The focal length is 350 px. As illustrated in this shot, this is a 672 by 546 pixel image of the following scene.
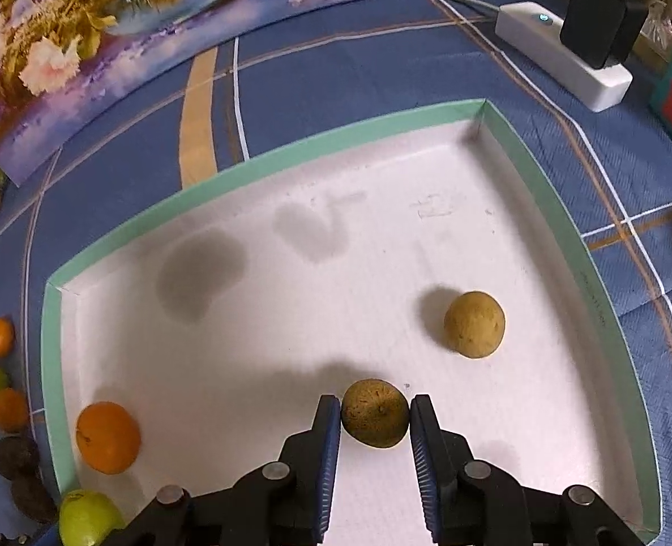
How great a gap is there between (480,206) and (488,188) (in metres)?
0.013

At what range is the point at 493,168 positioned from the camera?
0.168m

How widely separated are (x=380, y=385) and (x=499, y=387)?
5.5 centimetres

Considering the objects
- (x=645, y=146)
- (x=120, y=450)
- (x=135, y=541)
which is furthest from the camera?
(x=645, y=146)

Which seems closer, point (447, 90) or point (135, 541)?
point (135, 541)

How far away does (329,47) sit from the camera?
23.6cm

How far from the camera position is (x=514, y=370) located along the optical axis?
132mm

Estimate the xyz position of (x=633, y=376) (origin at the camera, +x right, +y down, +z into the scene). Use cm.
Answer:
(11.7, 3.7, 9.5)

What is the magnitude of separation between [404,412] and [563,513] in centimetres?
7.1

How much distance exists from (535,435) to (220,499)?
12.7 centimetres

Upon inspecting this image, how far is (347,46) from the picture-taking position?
23.2 centimetres

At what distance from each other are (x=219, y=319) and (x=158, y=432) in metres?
0.071

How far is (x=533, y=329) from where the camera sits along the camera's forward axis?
0.447 ft

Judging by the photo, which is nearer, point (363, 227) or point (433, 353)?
point (433, 353)

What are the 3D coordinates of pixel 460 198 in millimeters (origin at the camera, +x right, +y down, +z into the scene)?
(62, -39, 167)

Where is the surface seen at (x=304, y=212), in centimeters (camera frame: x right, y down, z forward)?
(-1.6, -3.2, 18.0)

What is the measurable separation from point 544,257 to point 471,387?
7.2cm

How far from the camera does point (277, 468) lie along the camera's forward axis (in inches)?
2.94

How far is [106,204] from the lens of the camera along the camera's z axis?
220 mm

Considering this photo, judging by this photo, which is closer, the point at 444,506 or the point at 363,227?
the point at 444,506

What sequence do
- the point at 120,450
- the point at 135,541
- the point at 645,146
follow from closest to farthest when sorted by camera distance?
the point at 135,541 → the point at 120,450 → the point at 645,146

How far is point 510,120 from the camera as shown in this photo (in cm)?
17.9

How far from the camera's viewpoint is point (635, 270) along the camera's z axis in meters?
0.136
